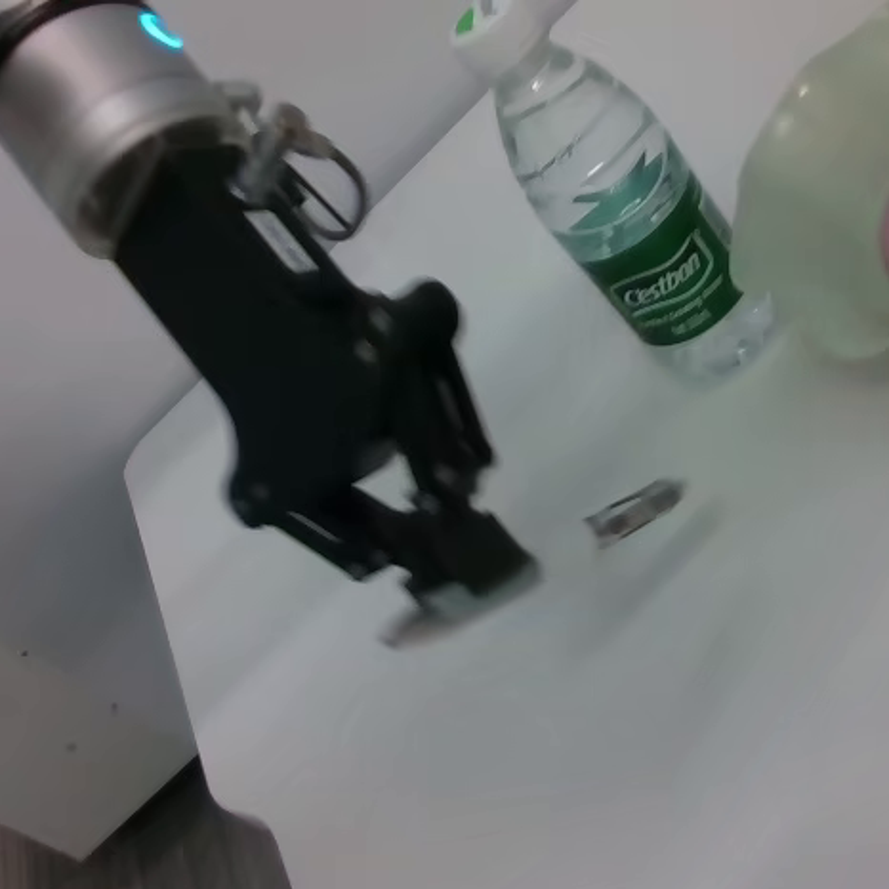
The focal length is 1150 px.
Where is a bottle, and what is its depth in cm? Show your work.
Pixel: (607, 180)
Edge pixels: (546, 224), (672, 141)
Span in pixels = √((672 − 546)² + (224 − 141)²) = 151 px
True span ≈ 5.8 cm
Depth = focal length × true span / span in pixels = 1150 × 5.8 / 151 = 44.2 cm
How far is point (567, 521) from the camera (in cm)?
50.0
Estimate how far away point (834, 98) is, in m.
0.487
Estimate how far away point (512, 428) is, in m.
0.571
